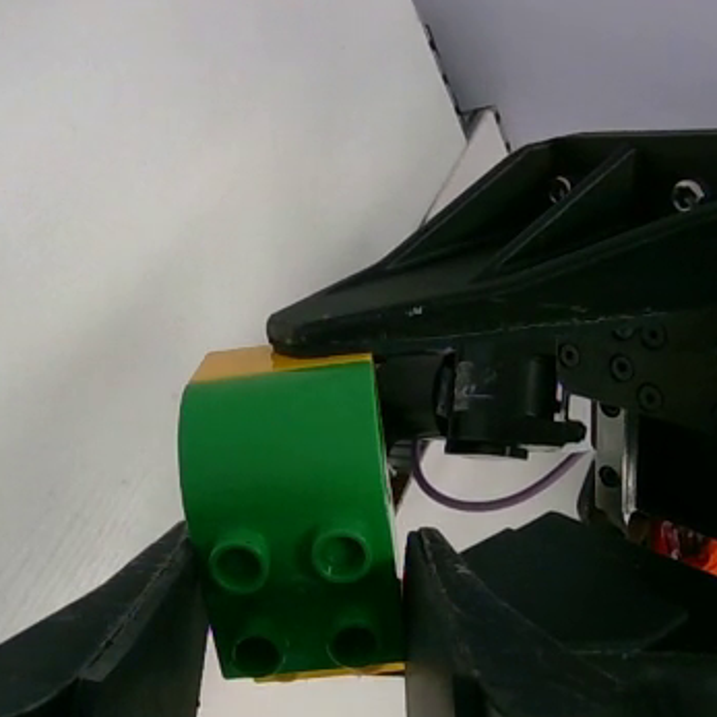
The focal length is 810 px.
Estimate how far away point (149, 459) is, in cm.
42.3
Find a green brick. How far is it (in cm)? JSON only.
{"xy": [290, 490], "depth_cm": 13.0}
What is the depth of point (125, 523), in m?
0.411
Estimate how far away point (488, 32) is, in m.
0.641
